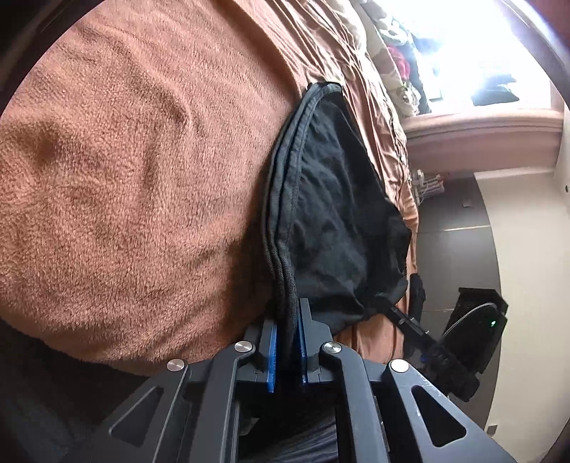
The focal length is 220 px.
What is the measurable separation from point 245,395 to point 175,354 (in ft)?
0.14

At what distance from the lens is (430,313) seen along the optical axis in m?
1.35

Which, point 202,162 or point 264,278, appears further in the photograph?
point 264,278

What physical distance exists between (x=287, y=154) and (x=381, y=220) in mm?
193

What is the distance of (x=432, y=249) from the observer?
1.53 metres

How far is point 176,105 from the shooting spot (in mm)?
92

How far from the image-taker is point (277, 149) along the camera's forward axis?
0.16 m

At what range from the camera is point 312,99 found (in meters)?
0.20

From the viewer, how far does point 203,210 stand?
0.11 meters

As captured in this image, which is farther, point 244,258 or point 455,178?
point 455,178

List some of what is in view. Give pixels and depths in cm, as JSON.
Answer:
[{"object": "brown blanket", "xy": [125, 178], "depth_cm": 7.3}, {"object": "pants", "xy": [331, 214], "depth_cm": 20.6}]

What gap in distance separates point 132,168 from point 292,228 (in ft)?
0.33

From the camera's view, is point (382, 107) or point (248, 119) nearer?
point (248, 119)

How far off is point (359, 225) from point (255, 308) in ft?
0.60

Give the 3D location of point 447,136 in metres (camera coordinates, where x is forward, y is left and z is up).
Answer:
(1.250, -1.294, 0.877)

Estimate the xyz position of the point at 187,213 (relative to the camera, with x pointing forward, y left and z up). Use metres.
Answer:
(0.099, 0.049, 0.016)

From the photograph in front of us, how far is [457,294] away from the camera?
1.27m

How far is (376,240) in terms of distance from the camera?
281 millimetres
